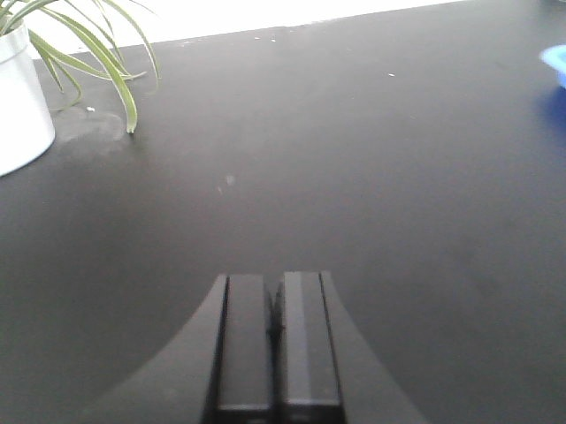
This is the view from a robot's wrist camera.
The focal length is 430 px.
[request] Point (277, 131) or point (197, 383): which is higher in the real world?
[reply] Point (197, 383) is higher.
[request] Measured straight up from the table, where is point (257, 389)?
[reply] Its height is 5.6 inches.
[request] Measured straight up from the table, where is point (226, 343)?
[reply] It's 5.5 inches up.
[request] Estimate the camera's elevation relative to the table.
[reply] The camera is at 8.6 inches.
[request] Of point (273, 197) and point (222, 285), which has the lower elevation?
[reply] Point (273, 197) is lower.
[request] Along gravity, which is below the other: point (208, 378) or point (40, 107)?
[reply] It's point (40, 107).
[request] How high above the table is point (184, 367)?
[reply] Its height is 5.9 inches.
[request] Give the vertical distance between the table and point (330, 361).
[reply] Its height is 5.6 inches.
